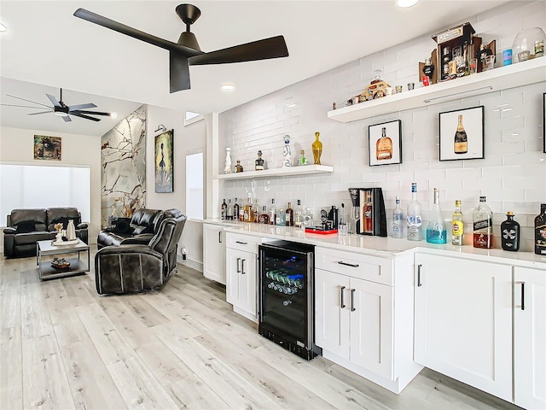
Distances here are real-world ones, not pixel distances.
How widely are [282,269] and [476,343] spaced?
142 centimetres

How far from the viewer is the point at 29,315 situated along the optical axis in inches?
127

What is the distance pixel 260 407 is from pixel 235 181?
3128 millimetres

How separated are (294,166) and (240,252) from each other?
1.11 meters

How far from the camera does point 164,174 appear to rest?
6.05 m

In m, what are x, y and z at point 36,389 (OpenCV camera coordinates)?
(-1.60, 1.24, 2.01)

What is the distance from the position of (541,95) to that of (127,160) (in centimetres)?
781

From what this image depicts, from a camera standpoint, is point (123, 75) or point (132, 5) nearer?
point (132, 5)

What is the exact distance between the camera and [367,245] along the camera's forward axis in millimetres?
2135

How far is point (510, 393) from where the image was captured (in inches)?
65.7

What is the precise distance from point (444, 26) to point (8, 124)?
8933 millimetres

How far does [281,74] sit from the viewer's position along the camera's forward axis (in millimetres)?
3174

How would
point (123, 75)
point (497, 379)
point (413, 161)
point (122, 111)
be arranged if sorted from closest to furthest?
1. point (497, 379)
2. point (413, 161)
3. point (123, 75)
4. point (122, 111)

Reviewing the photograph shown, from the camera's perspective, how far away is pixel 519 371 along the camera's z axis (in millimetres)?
1637

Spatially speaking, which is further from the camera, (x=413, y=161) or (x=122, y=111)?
(x=122, y=111)

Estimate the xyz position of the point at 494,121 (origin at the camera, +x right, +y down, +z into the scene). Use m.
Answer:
(1.52, -0.57, 2.04)

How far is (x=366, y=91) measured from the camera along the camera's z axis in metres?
2.54

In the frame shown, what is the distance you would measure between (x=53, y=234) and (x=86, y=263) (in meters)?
1.75

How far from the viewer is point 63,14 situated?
7.03 feet

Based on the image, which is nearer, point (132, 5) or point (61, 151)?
point (132, 5)

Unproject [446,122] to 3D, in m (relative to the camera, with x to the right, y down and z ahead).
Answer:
(1.31, -0.62, 2.25)

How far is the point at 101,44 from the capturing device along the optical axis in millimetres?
2549

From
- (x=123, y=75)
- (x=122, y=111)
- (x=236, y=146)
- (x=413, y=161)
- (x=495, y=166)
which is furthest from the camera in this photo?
(x=122, y=111)
